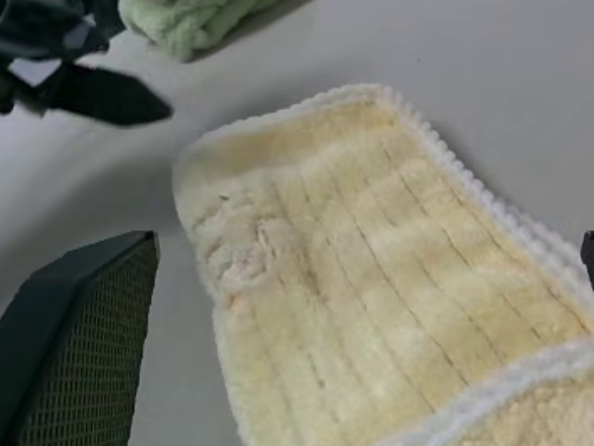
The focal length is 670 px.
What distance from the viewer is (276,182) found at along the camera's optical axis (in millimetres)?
298

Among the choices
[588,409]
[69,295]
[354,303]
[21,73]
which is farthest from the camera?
[21,73]

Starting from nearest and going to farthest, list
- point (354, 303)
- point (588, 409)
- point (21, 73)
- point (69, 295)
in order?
point (69, 295) < point (588, 409) < point (354, 303) < point (21, 73)

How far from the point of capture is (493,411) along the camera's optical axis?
174mm

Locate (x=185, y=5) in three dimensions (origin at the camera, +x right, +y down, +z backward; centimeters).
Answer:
(-8.2, -16.1, -48.5)

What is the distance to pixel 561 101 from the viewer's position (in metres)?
0.26

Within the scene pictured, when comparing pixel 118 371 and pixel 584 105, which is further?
pixel 584 105

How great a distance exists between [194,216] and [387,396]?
0.439 feet

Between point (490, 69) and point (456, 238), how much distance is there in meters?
0.11

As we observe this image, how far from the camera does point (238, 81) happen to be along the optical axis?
427mm

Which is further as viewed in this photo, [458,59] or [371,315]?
[458,59]

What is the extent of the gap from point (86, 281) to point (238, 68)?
0.39 metres

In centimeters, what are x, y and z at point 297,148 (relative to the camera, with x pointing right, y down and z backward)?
(0.0, -3.5, -30.8)

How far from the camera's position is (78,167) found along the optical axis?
428 mm

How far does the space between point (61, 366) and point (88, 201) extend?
12.97 inches

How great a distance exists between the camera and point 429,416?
18.2 cm

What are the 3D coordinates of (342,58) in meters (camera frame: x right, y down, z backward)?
(0.027, -0.097, -0.385)

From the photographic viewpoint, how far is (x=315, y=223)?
26.5 centimetres

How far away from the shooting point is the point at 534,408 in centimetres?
17.0

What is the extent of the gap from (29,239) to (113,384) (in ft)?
1.05

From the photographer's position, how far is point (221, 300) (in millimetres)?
255

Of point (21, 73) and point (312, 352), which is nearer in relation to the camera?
point (312, 352)

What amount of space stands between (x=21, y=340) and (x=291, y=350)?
15.9cm
